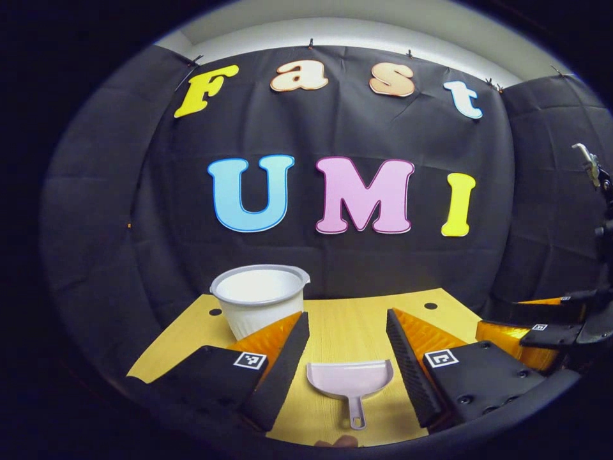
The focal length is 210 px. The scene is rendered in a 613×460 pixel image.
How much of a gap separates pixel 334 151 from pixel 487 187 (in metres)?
0.47

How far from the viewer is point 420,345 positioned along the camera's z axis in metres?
0.07

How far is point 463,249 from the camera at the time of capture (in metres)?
0.47

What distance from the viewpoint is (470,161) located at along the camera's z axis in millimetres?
414

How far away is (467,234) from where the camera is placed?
464 millimetres

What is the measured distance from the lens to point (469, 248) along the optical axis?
0.47 meters

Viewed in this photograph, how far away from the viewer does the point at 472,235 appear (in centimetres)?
45.8

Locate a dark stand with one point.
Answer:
[612, 236]

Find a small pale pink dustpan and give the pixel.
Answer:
(352,380)

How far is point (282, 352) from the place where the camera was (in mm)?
89

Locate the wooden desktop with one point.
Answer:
(350, 326)

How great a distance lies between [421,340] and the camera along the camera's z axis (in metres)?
0.08

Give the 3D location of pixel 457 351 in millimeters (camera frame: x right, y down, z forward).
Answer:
(62, 61, 55)

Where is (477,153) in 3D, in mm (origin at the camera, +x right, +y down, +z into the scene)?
(486, -267, 403)

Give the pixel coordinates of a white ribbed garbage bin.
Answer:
[260, 299]
